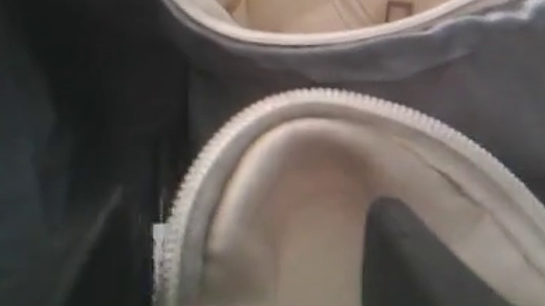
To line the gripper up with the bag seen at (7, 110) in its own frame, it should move 90 mm to the left and 40 mm down.
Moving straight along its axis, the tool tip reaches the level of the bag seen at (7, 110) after 146 mm.
